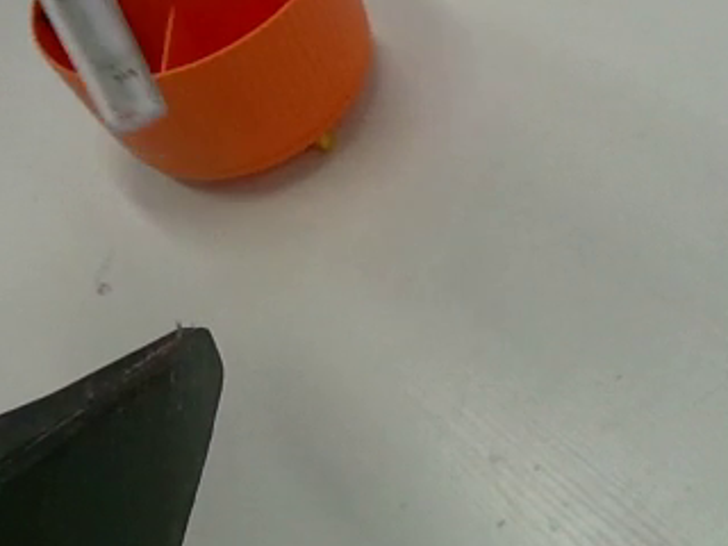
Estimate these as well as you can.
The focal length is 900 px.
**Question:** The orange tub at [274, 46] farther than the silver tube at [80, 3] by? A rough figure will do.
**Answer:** Approx. 7 in.

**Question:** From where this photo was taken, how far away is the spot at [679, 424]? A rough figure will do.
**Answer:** Approx. 13 in.

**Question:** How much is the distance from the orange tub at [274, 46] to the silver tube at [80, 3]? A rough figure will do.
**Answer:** Approx. 8 in.

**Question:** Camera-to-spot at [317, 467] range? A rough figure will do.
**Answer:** Approx. 15 in.

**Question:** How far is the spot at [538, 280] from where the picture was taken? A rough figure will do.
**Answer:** Approx. 15 in.

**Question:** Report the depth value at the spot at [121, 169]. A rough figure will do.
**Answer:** Approx. 20 in.

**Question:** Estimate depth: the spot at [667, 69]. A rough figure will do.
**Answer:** Approx. 17 in.

